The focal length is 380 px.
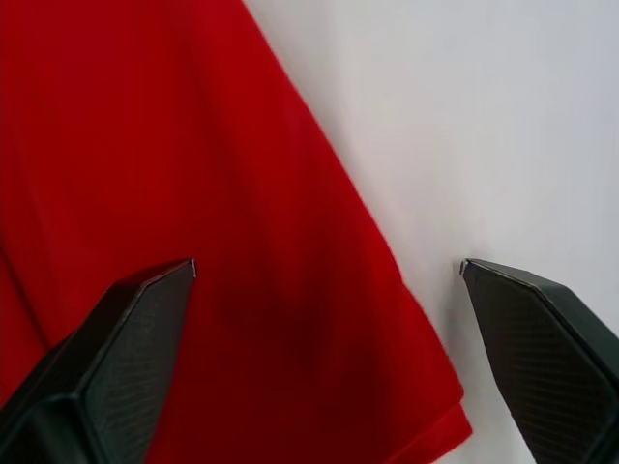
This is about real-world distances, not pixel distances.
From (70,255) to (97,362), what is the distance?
0.06m

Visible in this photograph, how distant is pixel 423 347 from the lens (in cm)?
9.2

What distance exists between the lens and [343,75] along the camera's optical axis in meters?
0.10

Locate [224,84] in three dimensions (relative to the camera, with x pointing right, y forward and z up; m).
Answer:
(-0.022, 0.100, 0.039)

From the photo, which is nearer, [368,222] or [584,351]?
[584,351]

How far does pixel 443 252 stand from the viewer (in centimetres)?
10.2

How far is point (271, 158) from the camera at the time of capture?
0.324ft

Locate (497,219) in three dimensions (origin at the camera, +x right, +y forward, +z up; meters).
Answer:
(0.050, 0.101, 0.003)

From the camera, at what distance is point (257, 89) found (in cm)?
10.0

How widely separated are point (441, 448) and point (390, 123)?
82mm

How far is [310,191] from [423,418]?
6.1 centimetres

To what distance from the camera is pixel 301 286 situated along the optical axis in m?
0.10

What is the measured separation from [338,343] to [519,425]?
0.04 metres

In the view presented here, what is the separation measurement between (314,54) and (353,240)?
0.169ft

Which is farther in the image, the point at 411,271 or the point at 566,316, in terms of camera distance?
the point at 411,271

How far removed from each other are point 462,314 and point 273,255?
52 mm

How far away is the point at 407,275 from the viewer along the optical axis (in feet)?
0.34

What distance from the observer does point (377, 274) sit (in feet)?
0.32

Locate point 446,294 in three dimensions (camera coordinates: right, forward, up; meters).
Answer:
(0.036, 0.101, -0.016)

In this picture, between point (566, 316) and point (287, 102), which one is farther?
point (287, 102)

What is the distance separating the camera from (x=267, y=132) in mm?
99
